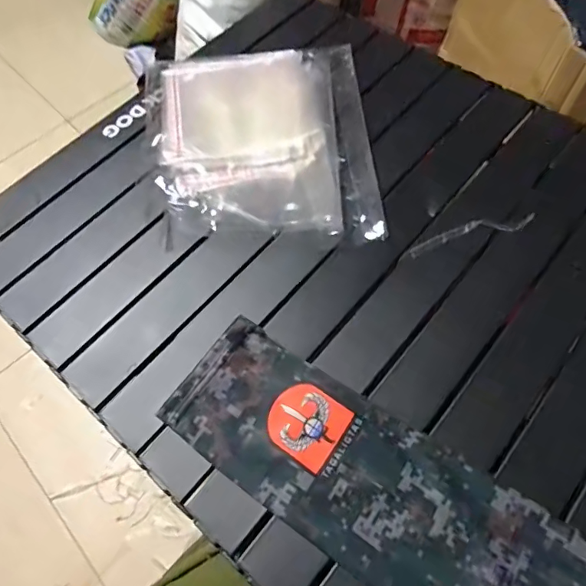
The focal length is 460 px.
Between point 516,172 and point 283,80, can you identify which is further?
point 283,80

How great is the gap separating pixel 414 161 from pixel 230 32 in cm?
33.4

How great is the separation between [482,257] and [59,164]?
1.636 feet

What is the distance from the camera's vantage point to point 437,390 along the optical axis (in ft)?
1.339

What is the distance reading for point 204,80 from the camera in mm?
585

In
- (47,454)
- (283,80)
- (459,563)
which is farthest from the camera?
(47,454)

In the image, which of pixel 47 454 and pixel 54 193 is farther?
pixel 47 454

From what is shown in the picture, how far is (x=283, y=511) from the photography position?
0.364 m

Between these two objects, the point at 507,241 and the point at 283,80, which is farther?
the point at 283,80

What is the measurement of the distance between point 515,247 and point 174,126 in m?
0.404

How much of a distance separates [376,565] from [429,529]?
49 mm

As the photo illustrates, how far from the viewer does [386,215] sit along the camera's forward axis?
1.612 feet

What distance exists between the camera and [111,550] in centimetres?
75.5

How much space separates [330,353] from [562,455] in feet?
0.689

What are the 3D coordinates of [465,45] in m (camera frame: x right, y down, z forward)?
(0.271, -0.388, 0.721)

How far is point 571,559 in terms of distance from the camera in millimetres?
342

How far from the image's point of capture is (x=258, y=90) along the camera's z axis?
1.882 feet

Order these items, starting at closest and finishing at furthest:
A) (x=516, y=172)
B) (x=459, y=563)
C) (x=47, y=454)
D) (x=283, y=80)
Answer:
(x=459, y=563) < (x=516, y=172) < (x=283, y=80) < (x=47, y=454)

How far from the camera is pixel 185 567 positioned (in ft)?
1.432

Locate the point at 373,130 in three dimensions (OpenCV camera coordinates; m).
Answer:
(0.095, -0.192, 0.543)

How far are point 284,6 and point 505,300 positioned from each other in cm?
51.5

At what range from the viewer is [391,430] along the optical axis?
15.15 inches

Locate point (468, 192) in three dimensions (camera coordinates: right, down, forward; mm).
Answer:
(196, -113, 514)
